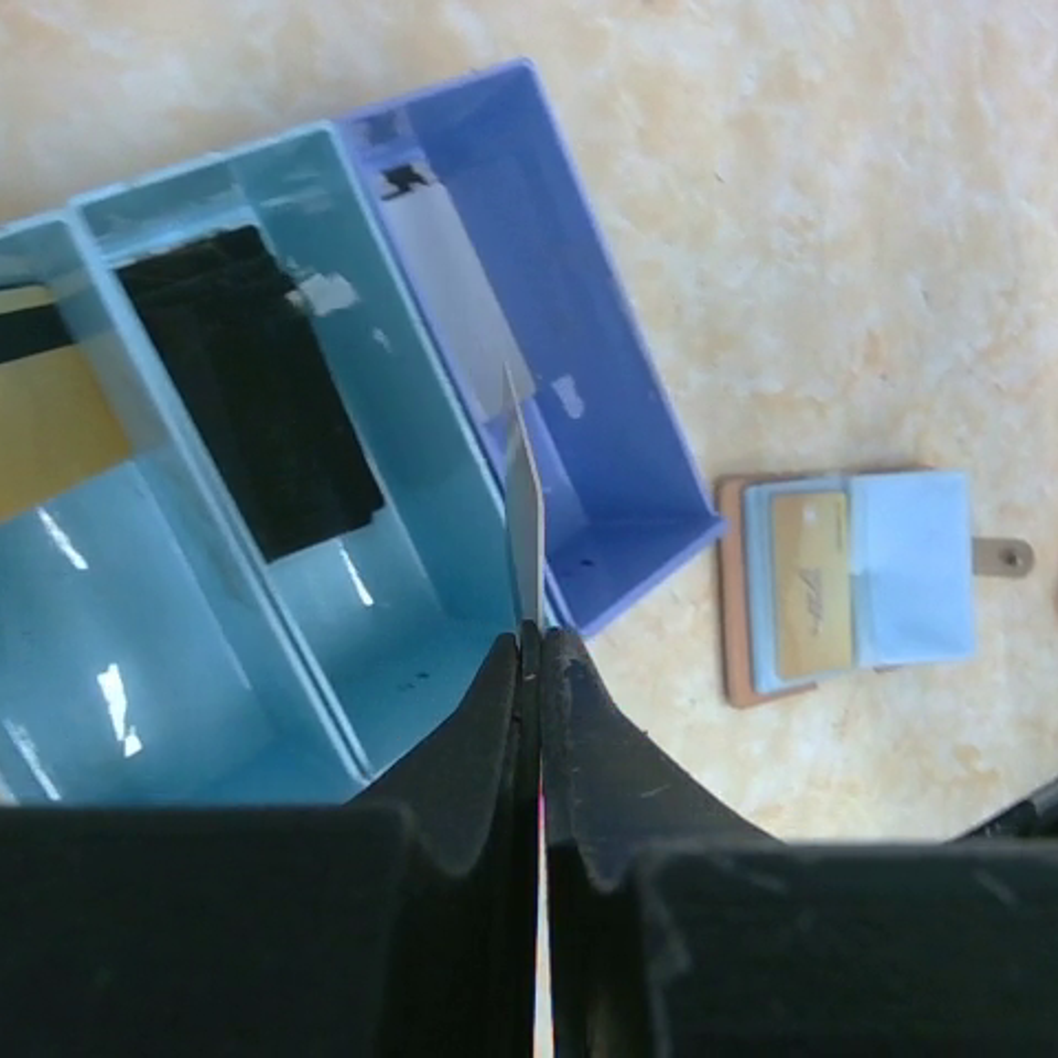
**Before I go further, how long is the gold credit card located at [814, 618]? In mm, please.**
86 millimetres

